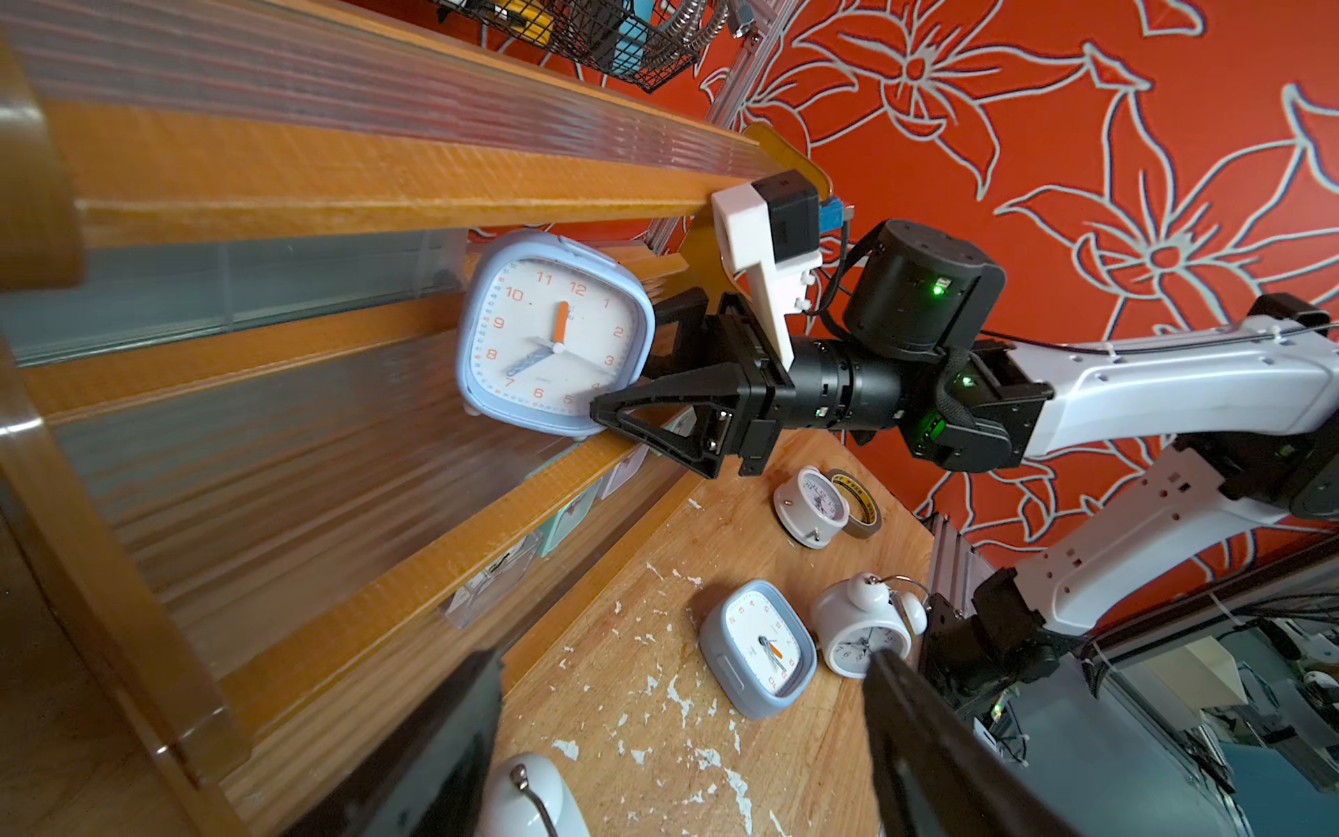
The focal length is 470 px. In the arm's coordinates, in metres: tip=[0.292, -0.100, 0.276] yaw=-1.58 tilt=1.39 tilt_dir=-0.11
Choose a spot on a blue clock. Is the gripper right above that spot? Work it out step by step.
Blue clock: pixel (554, 340)
Where the gripper would land: below the picture
Offset right in the picture ≈ -0.041 m
Offset up in the picture ≈ 0.163 m
Picture right, in the arm's axes = (cos(yaw), sin(yaw)) = (cos(-1.58), sin(-1.58)) = (-0.009, -1.000)
Picture up, in the arm's axes = (-sin(yaw), cos(yaw)) = (1.000, -0.009)
Move = offset right × picture right + offset up × picture up = -0.041 × (-0.009, -1.000) + 0.163 × (1.000, -0.009) = (0.163, 0.040) m
New position = tip + move = (0.292, -0.100) + (0.163, 0.040) = (0.455, -0.060) m
Distance to move = √(0.163² + 0.040²) = 0.168 m
Lined up (within 0.02 m)? 0.168 ≥ 0.02, so no
